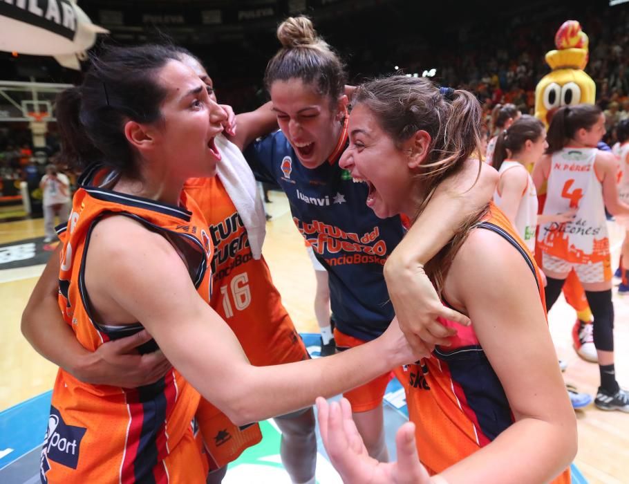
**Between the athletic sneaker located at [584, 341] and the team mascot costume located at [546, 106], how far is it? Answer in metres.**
roughly 1.793 metres

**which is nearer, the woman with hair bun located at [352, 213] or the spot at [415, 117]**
The nearer one is the spot at [415, 117].

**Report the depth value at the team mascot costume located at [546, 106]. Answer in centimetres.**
398.0 centimetres.

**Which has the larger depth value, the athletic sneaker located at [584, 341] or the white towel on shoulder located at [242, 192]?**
The athletic sneaker is the more distant one.

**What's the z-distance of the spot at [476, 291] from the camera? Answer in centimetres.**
That's 108.5 centimetres.

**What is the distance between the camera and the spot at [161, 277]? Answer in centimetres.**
I'd estimate 113.0 centimetres.

